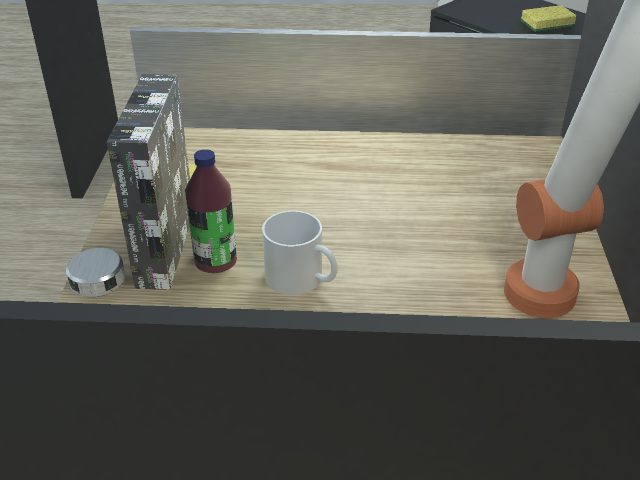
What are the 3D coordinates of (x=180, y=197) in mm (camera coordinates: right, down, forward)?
(-222, -68, 1266)

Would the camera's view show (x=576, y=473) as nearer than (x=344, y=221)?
Yes

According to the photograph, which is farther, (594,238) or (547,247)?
(594,238)

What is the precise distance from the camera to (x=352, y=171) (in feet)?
4.850

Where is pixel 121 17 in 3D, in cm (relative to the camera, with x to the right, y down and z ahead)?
(-93.3, -104.5, 372.8)

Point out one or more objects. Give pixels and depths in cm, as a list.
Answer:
- box (152, 179): 109.1 cm
- bottle (210, 216): 117.9 cm

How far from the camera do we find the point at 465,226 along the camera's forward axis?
4.400ft

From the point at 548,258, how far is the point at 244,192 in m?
0.561

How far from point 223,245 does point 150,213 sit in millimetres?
139

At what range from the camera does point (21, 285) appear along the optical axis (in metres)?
2.207

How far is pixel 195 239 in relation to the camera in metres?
1.217

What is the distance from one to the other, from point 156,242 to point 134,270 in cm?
6.8

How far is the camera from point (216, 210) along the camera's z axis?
1176mm

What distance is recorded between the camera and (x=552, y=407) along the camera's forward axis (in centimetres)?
62.8

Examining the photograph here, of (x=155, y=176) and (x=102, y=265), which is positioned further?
(x=102, y=265)

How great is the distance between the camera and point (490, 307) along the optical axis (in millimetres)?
1181

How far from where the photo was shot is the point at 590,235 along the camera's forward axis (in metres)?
1.320

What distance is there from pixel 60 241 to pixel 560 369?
79.06 inches
